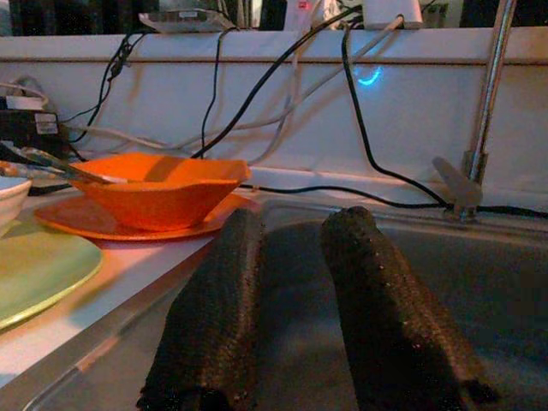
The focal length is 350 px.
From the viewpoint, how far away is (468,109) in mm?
441

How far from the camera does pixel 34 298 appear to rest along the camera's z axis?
188mm

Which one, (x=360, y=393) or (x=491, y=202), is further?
(x=491, y=202)

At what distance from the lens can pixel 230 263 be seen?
7.2 cm

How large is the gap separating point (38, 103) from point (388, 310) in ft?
2.278

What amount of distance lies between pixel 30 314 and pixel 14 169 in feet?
0.338

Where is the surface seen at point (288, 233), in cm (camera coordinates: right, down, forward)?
(1.6, 3.7, 39.9)

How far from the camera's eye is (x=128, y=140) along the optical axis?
23.08 inches

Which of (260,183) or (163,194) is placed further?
(260,183)

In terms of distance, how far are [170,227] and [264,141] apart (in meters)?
0.252

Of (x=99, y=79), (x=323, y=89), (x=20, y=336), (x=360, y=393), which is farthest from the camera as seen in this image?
(x=99, y=79)

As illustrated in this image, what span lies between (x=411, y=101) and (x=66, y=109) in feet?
1.951

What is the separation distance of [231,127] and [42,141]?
1.156 feet

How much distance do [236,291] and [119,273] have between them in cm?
21.6

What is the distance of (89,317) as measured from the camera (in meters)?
0.195

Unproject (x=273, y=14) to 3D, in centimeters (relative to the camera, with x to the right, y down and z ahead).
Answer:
(-0.2, -28.9, 53.3)

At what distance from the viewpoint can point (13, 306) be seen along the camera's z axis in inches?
7.27

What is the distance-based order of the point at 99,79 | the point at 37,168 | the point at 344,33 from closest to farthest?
1. the point at 37,168
2. the point at 344,33
3. the point at 99,79

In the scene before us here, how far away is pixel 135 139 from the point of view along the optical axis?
1.887 ft

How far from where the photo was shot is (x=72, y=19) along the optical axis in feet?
2.130

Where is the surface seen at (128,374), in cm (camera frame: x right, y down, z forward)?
(-6.6, 7.8, 15.5)

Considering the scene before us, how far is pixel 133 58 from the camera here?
0.547 m

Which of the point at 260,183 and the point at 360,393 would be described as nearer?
the point at 360,393
